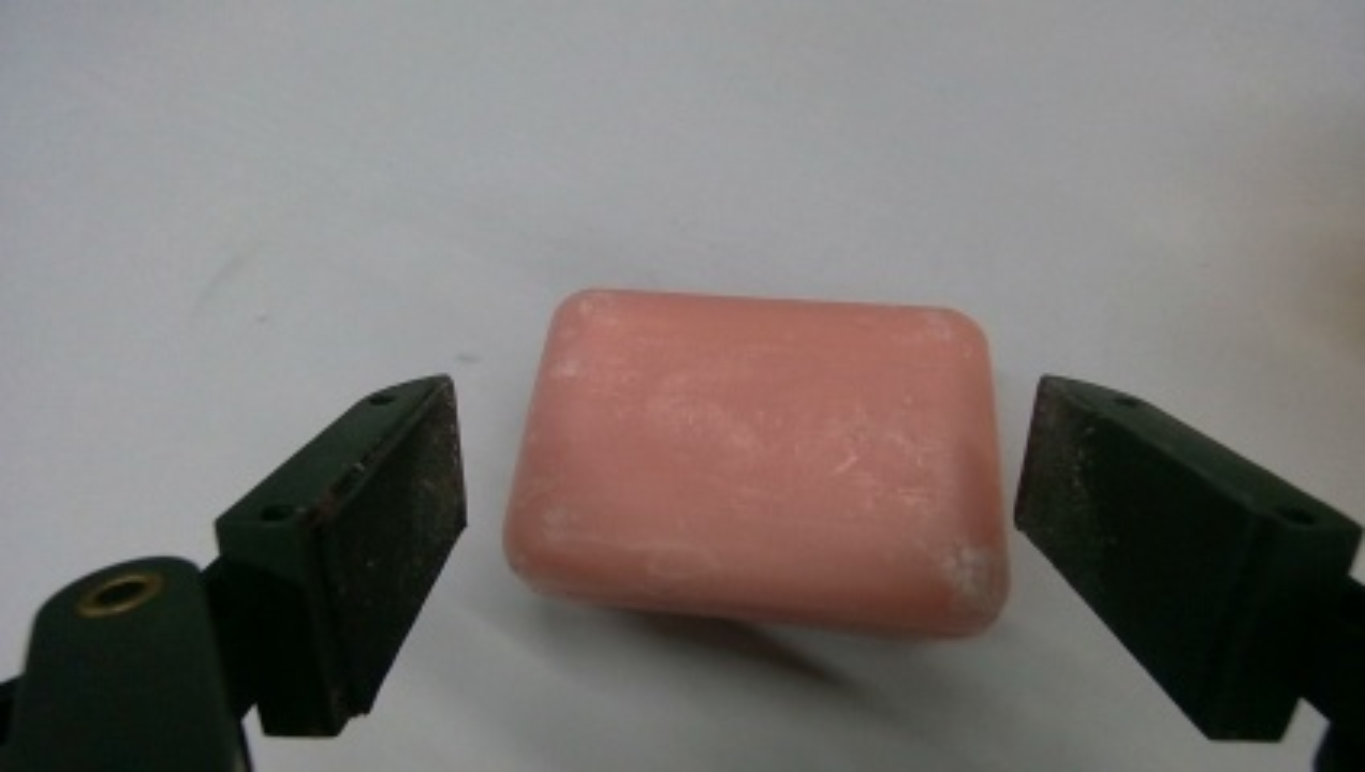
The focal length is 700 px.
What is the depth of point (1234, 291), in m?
0.146
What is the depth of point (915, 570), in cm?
9.9
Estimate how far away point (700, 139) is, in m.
0.179
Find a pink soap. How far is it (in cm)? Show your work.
Position in the image: (754, 480)
Endpoints: (524, 446), (999, 475)
Apparent size = √((999 − 524)² + (475 − 446)²) = 476 px
Physical size ≈ 7.3 cm
Depth = focal length × physical size / apparent size = 700 × 7.3 / 476 = 10.7 cm
